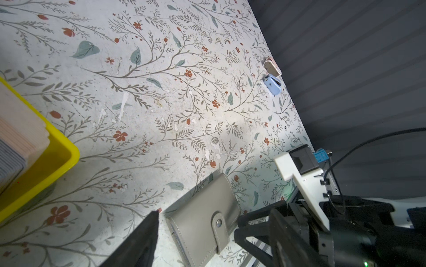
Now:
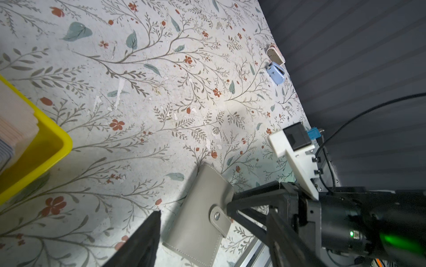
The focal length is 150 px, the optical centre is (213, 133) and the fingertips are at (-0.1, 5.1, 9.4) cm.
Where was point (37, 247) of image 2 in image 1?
[41, 255]
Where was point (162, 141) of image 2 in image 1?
[162, 151]
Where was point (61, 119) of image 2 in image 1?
[68, 131]
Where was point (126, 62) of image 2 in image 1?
[130, 77]
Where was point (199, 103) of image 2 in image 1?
[198, 114]
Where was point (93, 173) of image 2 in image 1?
[96, 183]
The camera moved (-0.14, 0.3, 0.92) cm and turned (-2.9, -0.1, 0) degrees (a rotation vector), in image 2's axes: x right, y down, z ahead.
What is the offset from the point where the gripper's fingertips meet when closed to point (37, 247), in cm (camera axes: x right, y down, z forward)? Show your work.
Same point in image 1: (41, 255)
Lens distortion: small
Without the rotation = (41, 255) rotated by (2.9, 0.1, 0) degrees = (48, 243)
Shift in x = 48 - 37 = 11 px
Pixels from centre = 48 - 213 = -165 px
Depth = (focal length * move right - pixels from centre * move ahead) / shift = (150 * (-0.14) - (-165) * 0.92) / 11 = (-21 - (-151.8)) / 11 = 130.8 / 11 = 11.9 cm
Right of the camera ≈ -14.0 cm
Down from the camera ≈ 8.4 cm
From the fingertips = (right, down, depth) - fingertips = (-14.0, 8.4, 11.9) - (-0.1, 5.1, 9.4) = (-13.9, 3.3, 2.5) cm
Between the fingers? no
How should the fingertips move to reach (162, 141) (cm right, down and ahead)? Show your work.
Same point in image 1: (162, 151)
Lens distortion: small
Without the rotation = (162, 151) rotated by (2.9, 0.1, 0) degrees = (163, 143)
Shift in y = 143 - 141 = 2 px, too small to triangulate
Depth by eye ≈ 20.7 cm
Right of the camera = (x - centre x) * depth / focal length = (162 - 213) * 20.7 / 150 = -7.0 cm
Down from the camera = (y - centre y) * depth / focal length = (141 - 133) * 20.7 / 150 = 1.1 cm
From the fingertips = (right, down, depth) - fingertips = (-7.0, 1.1, 20.7) - (-0.1, 5.1, 9.4) = (-6.9, -4.0, 11.3) cm
Between the fingers? no
